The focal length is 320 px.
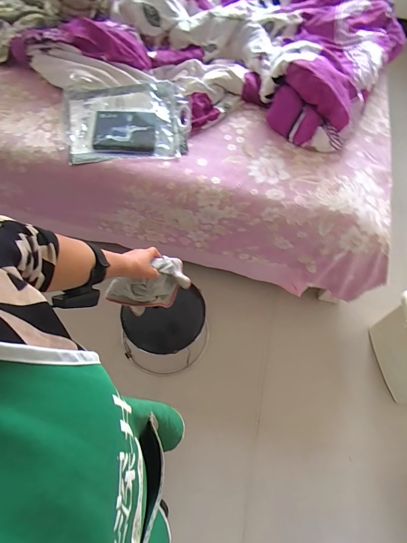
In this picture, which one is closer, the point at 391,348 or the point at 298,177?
the point at 298,177

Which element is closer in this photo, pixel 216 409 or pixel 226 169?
pixel 226 169

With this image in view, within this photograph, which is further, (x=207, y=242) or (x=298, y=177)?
(x=207, y=242)

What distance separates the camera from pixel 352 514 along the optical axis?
39.68 inches

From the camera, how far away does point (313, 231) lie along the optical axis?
1.01m

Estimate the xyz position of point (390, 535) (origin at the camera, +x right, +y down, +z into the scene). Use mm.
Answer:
(559, 788, 952)

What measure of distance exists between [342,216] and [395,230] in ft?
2.33

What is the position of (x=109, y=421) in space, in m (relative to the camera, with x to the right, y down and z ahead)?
(-0.075, 0.119, 0.253)

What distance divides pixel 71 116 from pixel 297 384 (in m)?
1.28

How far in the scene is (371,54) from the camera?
45.92 inches

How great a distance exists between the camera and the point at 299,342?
1266mm

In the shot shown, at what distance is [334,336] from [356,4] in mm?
1383

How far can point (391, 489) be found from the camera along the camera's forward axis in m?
1.04

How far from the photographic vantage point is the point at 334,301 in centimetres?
138.9

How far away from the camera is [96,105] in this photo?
1.13 metres

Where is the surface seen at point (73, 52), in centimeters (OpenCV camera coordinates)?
(-47.3, -79.8, 116.2)

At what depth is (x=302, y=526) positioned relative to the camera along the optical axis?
1024 millimetres

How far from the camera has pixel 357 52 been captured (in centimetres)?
120.4

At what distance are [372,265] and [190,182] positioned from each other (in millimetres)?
680

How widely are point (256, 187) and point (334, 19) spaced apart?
2.871ft

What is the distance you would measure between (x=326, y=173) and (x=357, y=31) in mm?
736
